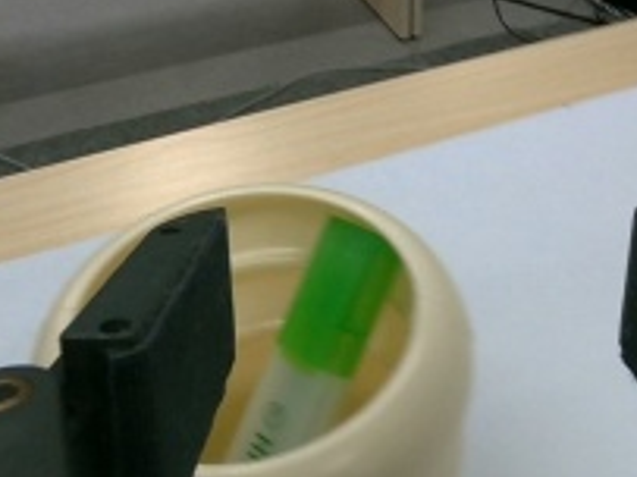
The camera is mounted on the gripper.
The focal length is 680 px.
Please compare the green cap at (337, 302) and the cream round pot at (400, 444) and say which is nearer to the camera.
Closer: the cream round pot

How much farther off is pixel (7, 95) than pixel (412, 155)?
About 150.1 cm further away.

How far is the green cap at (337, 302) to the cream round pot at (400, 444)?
Looks like 4.8 cm.

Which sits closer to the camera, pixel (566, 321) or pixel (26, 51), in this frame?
Pixel (566, 321) is the nearer one.

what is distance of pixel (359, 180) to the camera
Close to 33.8 cm.

